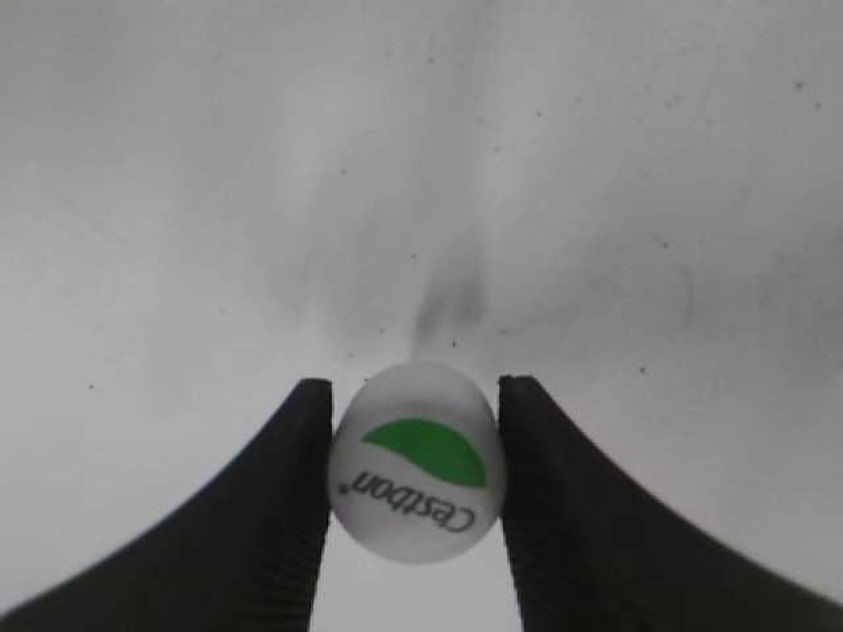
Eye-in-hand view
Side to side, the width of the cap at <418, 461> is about 2.8 centimetres.
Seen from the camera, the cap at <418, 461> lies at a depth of 10.1 centimetres.
